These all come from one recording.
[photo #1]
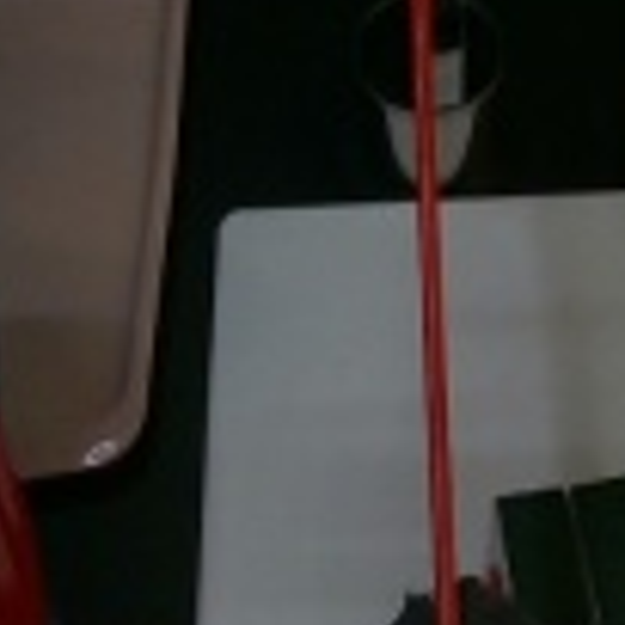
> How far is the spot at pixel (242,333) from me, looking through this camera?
I'd say 33.2 centimeters.
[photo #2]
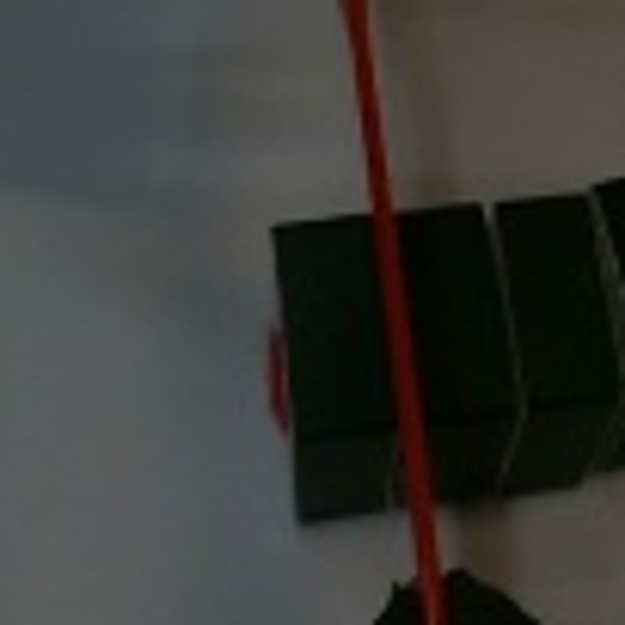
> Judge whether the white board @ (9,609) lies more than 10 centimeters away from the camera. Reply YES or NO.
YES
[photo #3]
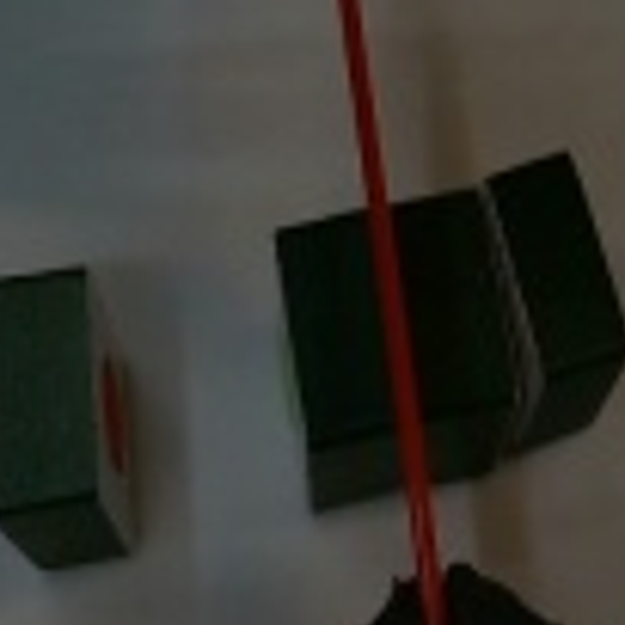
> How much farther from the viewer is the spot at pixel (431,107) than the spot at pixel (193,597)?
By about 3.2 centimeters.
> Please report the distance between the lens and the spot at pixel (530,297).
17.4 centimeters, roughly.
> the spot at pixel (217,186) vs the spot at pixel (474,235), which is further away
The spot at pixel (217,186).
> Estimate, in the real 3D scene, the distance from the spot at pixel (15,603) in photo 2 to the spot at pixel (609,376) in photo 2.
About 12.1 centimeters.
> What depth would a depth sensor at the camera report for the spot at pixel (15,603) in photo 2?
19.1 centimeters from the camera.
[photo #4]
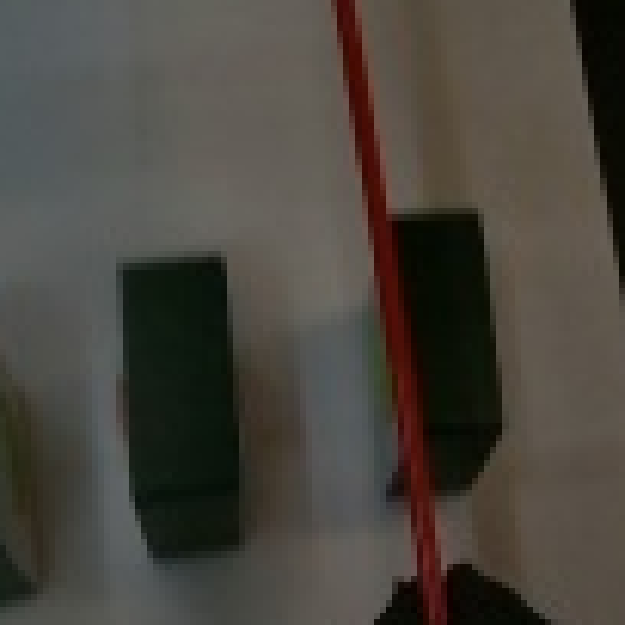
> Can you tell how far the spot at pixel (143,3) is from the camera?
About 22.6 centimeters from the camera.
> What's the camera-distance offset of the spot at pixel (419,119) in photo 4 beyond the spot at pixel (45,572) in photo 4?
It's 3.1 centimeters farther away.
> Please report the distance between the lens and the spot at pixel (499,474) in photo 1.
That's 29.3 centimeters.
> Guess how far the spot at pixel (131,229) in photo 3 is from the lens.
The depth is 22.1 centimeters.
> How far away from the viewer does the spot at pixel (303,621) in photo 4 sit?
Roughly 18.7 centimeters.
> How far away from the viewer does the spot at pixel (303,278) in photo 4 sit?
20.8 centimeters from the camera.
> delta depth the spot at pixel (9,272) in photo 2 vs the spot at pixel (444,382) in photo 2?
It's 5.0 centimeters farther away.
